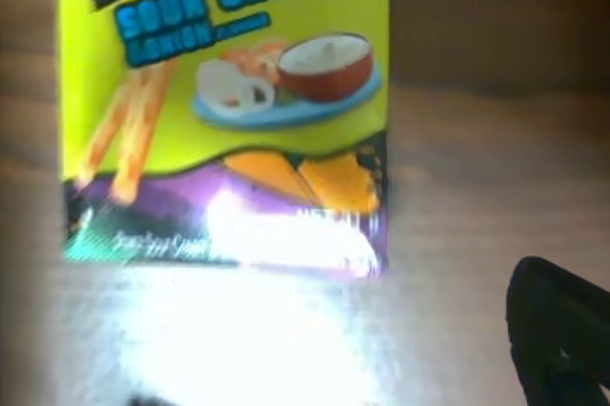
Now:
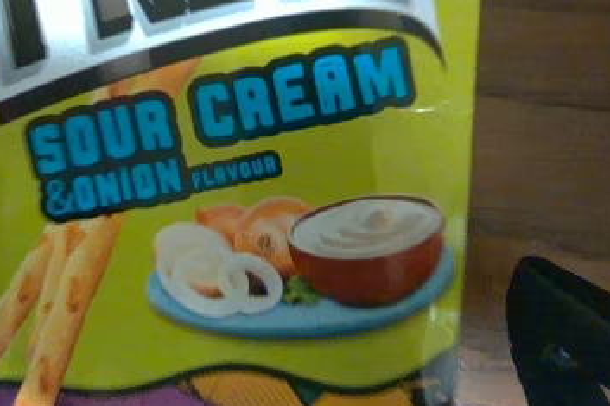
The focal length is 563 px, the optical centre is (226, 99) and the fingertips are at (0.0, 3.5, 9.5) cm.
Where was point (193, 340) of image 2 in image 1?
[222, 134]
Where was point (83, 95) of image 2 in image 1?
out of view
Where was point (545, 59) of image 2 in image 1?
out of view
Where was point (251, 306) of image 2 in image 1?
[256, 109]
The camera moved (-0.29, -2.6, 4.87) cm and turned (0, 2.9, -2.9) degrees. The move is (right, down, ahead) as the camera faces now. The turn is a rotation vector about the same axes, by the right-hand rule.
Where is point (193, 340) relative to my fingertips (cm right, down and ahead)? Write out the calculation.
Match in image 1: (222, 134)
Lens distortion: small
Corrected for the turn = (222, 134) rotated by (0, -2.9, 2.9) degrees = (192, 133)
Parallax in y = 133 - 340 = -207 px
Pixels from centre = 133 - 99 = 34 px
Depth = (focal length * move down - pixels from centre * move ahead) / parallax = (563 * (-2.6) - 34 * 4.87) / (-207) = (-1463.8 - 165.58) / (-207) = -1629.38 / (-207) = 7.9 cm
Right of the camera = (x - centre x) * depth / focal length = (193 - 226) * 7.9 / 563 = -0.5 cm
Down from the camera = (y - centre y) * depth / focal length = (340 - 99) * 7.9 / 563 = 3.4 cm
From the fingertips = (right, down, depth) - fingertips = (-0.5, 3.4, 7.9) - (0.0, 3.5, 9.5) = (-0.5, -0.1, -1.6) cm
Between the fingers? yes
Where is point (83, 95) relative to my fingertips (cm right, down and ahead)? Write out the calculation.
Match in image 1: out of view, so can't triangulate
Depth by eye ~ 7.8 cm
Right of the camera = (x - centre x) * depth / focal length = (83 - 226) * 7.8 / 563 = -2.0 cm
Down from the camera = (y - centre y) * depth / focal length = (95 - 99) * 7.8 / 563 = -0.1 cm
From the fingertips = (right, down, depth) - fingertips = (-2.0, -0.1, 7.8) - (0.0, 3.5, 9.5) = (-2.0, -3.6, -1.7) cm
Between the fingers? no
